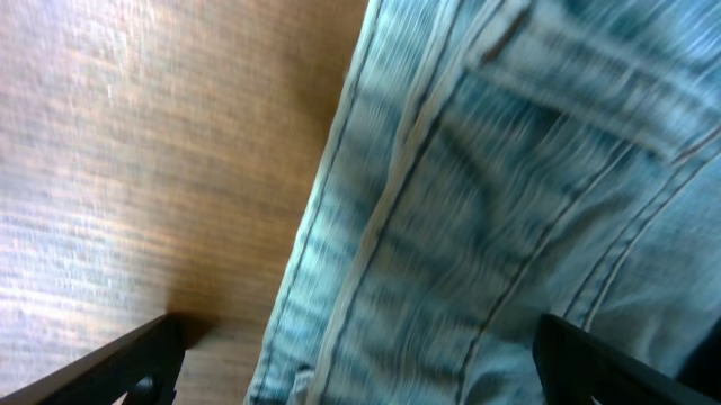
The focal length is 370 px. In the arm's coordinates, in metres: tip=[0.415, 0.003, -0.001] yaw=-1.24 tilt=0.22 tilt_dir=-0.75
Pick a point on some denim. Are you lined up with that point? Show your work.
Denim: at (514, 203)
Going straight down, the gripper lands at: (351, 311)
Gap right in the picture ≈ 0.045 m
Gap up in the picture ≈ 0.031 m
Picture right, in the arm's axes = (cos(yaw), sin(yaw)) = (cos(-1.24), sin(-1.24)) = (0.325, -0.946)
Picture up, in the arm's axes = (-sin(yaw), cos(yaw)) = (0.946, 0.325)
Move = gap right * picture right + gap up * picture up = 0.045 * (0.325, -0.946) + 0.031 * (0.946, 0.325) = (0.044, -0.032) m
Goal = tip + move = (0.415, 0.003) + (0.044, -0.032) = (0.459, -0.029) m
Length of the move = sqrt(0.044^2 + (-0.032)^2) = 0.054 m
Lined up (within 0.02 m)? 0.054 >= 0.02, so no
